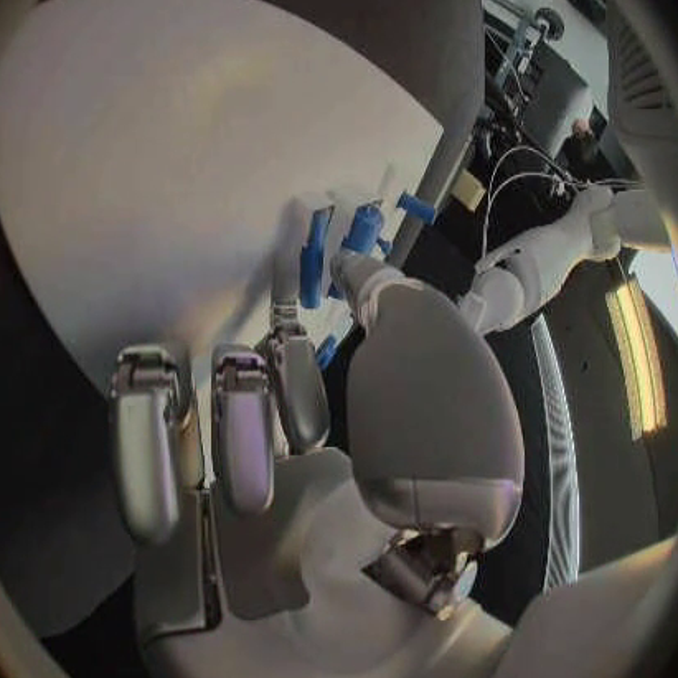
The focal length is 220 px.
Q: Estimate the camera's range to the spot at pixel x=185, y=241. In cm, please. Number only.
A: 6.5
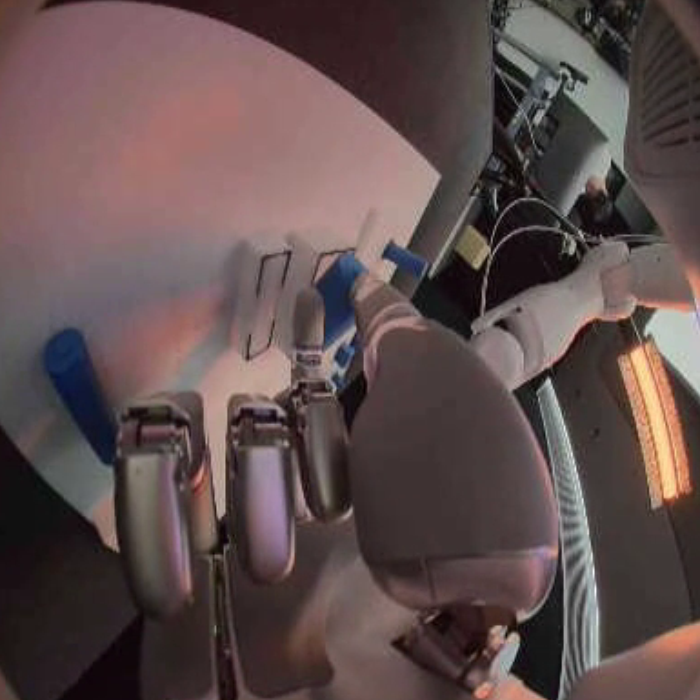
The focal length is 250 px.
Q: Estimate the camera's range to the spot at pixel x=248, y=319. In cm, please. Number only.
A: 11.5
